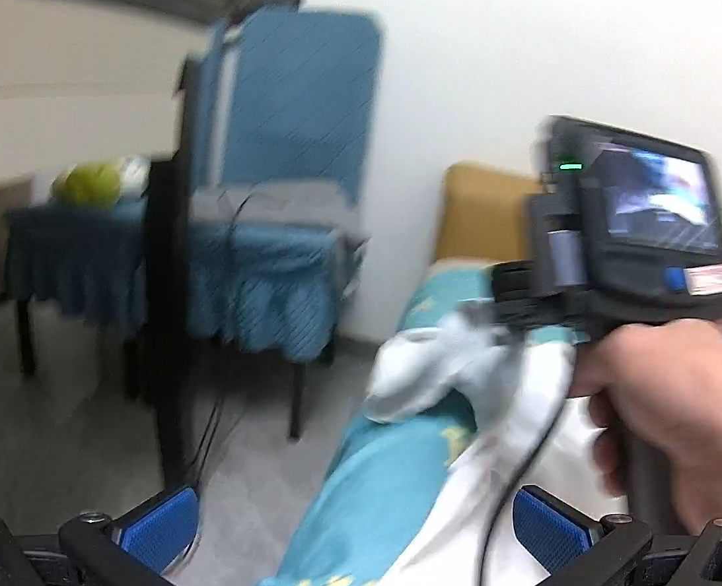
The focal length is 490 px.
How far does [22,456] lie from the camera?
769 millimetres

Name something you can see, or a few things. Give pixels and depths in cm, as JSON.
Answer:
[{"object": "blue chair", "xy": [299, 109], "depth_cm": 113.4}, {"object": "white garment", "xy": [518, 439], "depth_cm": 35.8}, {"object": "bed", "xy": [353, 532], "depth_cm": 29.2}]

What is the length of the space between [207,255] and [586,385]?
743 mm

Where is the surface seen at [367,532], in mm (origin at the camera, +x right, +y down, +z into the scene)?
(4, 153, 288)

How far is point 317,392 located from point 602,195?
1.035 meters

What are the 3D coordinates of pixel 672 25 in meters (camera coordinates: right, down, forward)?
(0.761, -0.708, 0.911)

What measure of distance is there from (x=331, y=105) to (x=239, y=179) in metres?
0.291

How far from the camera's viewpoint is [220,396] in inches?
42.22

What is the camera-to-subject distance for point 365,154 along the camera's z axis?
3.810ft

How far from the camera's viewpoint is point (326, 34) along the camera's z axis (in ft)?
3.564

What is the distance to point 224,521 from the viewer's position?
740mm

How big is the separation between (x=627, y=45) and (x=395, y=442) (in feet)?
3.679

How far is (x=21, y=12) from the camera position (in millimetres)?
249

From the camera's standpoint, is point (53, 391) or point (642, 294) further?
point (53, 391)

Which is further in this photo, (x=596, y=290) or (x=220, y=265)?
(x=220, y=265)

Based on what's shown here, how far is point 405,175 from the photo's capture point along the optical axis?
1180 millimetres

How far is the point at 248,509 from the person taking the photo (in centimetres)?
77.5

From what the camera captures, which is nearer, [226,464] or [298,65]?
[226,464]
